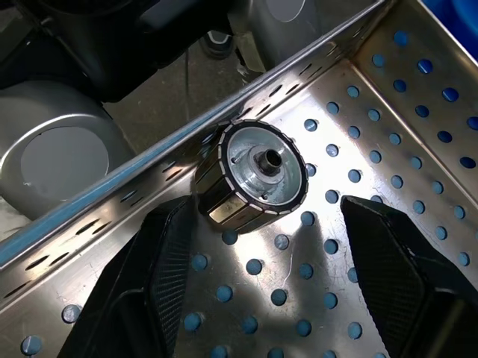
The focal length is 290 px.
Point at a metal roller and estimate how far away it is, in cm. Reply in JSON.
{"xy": [251, 179], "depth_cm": 9.4}
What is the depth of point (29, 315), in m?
0.095
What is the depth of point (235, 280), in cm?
11.0
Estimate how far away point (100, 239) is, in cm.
9.9
